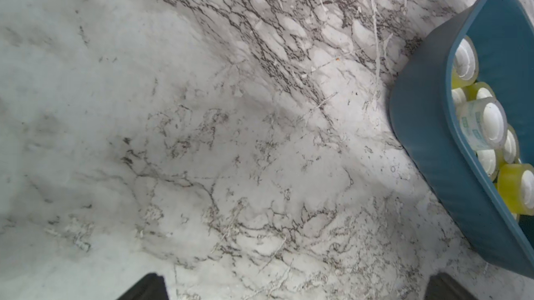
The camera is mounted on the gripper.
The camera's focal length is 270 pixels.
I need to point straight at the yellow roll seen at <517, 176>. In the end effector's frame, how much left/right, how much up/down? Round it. The gripper should go 22 cm right and 7 cm down.
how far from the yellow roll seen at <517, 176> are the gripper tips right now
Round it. 28 cm away.
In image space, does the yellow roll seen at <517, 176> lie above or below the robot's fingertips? The yellow roll seen at <517, 176> appears above the robot's fingertips in the 2D image.
